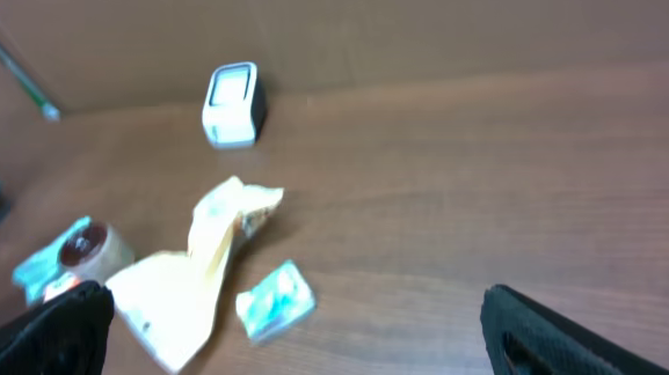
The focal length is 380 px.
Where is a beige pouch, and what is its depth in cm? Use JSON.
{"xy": [164, 288], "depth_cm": 42.3}
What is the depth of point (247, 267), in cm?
45.7
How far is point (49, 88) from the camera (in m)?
0.941
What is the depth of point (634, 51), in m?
0.528
